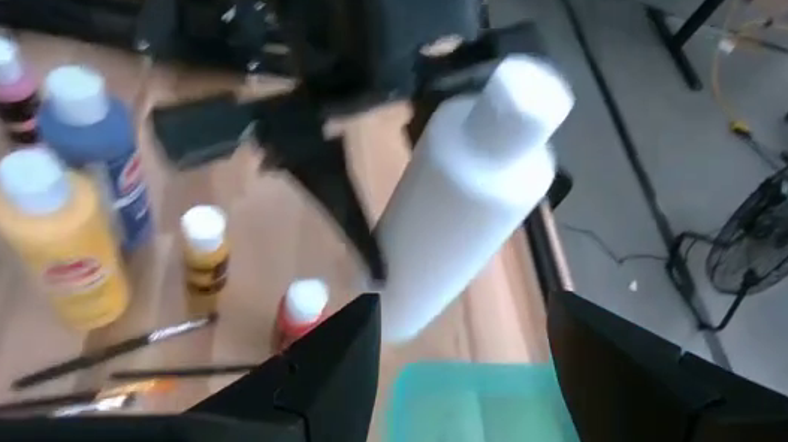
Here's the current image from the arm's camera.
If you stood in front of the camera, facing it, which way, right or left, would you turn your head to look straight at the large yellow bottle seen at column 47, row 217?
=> right
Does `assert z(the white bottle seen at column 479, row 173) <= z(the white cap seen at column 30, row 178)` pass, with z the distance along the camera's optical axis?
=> yes
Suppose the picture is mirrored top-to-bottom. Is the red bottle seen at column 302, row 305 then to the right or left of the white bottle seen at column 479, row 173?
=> left
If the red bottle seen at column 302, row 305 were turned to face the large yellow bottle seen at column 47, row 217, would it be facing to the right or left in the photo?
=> left
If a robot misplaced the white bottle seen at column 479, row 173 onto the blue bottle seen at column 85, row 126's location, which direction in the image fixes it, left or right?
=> right
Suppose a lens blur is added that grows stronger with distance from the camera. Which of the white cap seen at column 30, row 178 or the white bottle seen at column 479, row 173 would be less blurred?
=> the white bottle
